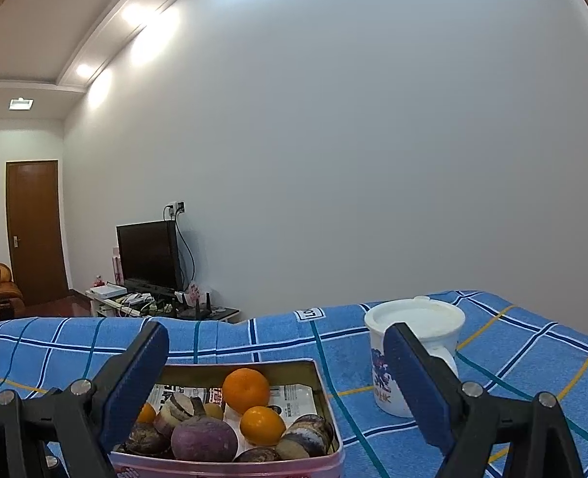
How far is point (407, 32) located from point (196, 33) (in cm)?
147.1

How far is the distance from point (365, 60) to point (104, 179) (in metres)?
2.626

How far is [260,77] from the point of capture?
4.760 feet

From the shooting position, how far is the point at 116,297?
1.957 meters

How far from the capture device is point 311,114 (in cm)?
132.6

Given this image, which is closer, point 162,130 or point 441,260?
point 441,260

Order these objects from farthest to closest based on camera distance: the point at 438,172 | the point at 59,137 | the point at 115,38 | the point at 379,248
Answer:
1. the point at 59,137
2. the point at 115,38
3. the point at 379,248
4. the point at 438,172

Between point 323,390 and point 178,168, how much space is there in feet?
6.207

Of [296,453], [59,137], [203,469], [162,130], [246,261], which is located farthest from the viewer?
[59,137]

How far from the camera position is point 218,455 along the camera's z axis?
7.49 inches

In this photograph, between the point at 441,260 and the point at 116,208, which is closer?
the point at 441,260

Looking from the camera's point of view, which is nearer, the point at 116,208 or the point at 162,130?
the point at 162,130

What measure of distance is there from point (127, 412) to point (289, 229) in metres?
1.396

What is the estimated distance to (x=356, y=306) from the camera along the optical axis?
43.1 cm

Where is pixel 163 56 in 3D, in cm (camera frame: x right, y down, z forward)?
(-101.0, -146.7, 189.2)

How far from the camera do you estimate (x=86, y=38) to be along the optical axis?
1.933m

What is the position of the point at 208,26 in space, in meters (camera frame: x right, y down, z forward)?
(-0.556, -1.465, 1.614)

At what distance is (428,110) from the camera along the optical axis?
1.046 metres

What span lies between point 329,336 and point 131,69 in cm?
293.4

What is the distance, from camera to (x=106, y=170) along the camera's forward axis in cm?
247.9

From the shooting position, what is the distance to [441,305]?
298 mm

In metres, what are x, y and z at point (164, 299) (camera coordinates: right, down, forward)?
(-0.821, 0.382, 1.747)

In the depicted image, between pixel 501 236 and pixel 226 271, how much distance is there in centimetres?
142.5
